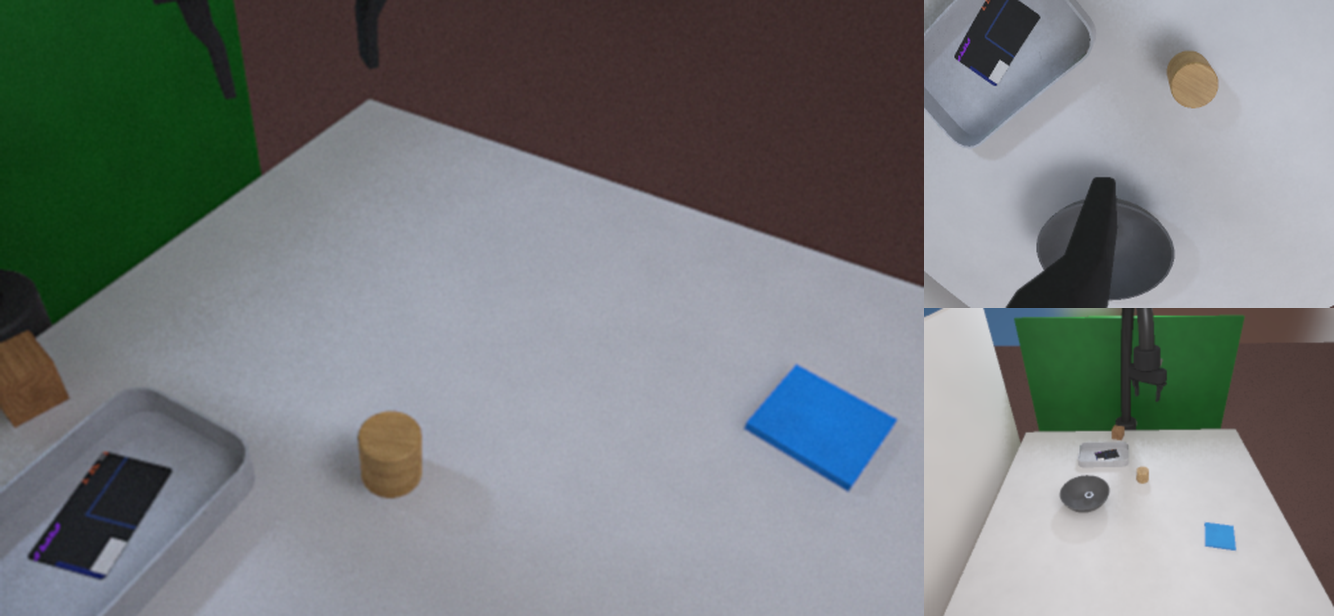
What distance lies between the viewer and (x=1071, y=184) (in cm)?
42.2

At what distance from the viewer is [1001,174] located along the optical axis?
418 mm

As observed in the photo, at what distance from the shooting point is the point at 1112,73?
360mm

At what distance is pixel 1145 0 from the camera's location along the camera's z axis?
12.84 inches

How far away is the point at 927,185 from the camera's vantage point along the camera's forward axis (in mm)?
430

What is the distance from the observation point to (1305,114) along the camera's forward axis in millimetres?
377

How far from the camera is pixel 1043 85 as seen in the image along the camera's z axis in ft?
1.192

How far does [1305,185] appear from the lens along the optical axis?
1.382 ft
